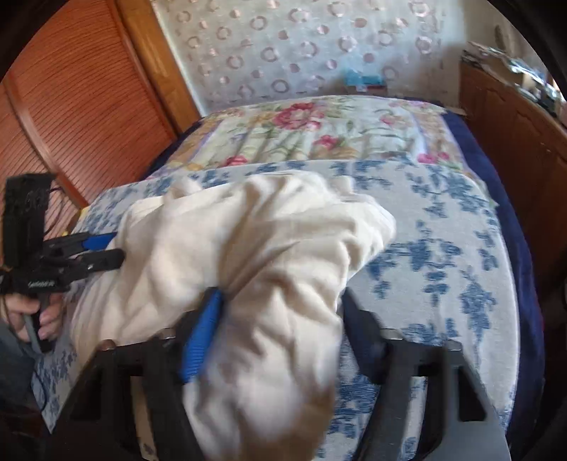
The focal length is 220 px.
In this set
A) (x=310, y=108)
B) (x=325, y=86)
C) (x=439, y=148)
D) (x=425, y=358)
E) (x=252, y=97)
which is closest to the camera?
(x=425, y=358)

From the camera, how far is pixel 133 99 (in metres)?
0.79

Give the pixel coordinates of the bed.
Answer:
(510, 227)

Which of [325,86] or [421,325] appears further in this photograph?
[325,86]

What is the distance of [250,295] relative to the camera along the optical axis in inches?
4.09

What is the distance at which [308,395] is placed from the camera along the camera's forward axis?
7.6cm

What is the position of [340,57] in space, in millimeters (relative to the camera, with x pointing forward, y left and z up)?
(1216, -484, 1357)

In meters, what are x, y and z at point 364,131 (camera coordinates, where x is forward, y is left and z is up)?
(0.711, -0.328, 0.390)

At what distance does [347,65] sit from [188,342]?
188.8 centimetres

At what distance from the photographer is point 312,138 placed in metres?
0.74

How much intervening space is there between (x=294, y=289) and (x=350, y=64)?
6.056ft

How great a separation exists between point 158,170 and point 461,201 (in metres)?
0.94

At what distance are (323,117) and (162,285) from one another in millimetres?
937

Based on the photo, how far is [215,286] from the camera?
4.80 inches

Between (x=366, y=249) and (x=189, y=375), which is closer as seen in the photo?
(x=189, y=375)

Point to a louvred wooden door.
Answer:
(78, 106)

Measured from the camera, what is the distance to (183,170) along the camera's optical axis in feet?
2.57

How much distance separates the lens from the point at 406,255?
0.413ft

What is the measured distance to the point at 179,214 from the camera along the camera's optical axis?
0.14m
